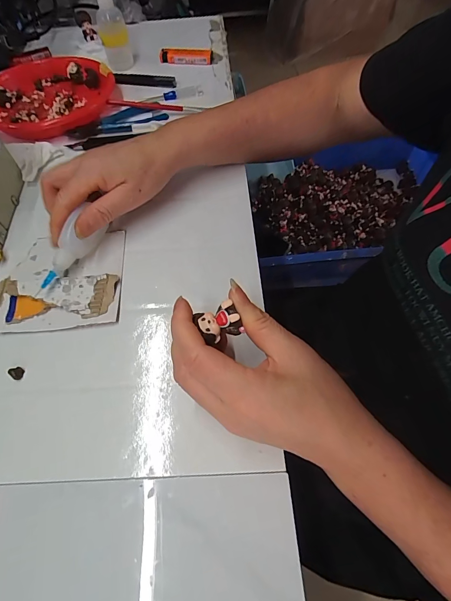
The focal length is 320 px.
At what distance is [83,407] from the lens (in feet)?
0.821

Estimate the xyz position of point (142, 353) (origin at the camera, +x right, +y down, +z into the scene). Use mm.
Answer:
(-70, 44, 268)

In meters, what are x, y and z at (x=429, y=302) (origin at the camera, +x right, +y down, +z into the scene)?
(0.138, 0.001, 0.226)

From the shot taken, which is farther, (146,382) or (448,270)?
(146,382)

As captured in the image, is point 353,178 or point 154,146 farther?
point 353,178

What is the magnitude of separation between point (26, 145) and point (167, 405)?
0.340m

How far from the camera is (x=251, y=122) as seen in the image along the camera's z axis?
0.321 m

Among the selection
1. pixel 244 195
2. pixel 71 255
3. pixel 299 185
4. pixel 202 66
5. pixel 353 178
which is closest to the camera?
pixel 71 255

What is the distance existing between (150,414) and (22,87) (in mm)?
490

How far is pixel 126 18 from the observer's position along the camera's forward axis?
0.557 metres

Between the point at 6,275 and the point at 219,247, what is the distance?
20.6 centimetres

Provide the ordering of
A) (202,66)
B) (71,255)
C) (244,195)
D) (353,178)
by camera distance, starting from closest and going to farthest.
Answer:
(71,255)
(244,195)
(202,66)
(353,178)

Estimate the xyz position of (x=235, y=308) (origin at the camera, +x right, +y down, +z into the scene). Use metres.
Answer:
(0.006, 0.005, 0.217)

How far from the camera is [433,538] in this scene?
19.2 centimetres

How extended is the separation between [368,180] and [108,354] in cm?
87.3

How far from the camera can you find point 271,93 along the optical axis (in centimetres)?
31.9

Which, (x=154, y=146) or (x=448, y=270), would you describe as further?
(x=154, y=146)

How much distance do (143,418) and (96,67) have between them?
470 mm

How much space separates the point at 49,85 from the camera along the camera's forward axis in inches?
17.81

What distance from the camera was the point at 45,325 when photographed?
10.87 inches

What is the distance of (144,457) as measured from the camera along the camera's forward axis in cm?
23.3

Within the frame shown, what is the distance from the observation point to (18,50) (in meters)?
0.466

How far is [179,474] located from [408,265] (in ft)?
0.720
